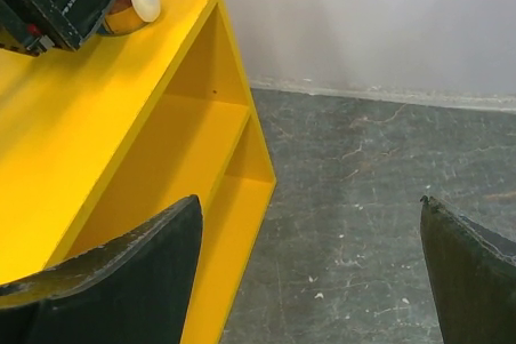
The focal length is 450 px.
Is the strip of image to the left of the white spoon located at (146, 1) narrower than the strip to its right?
yes
To separate the white spoon located at (146, 1) from the gripper, is it good advice to move the white spoon located at (146, 1) toward the camera image's right?
no
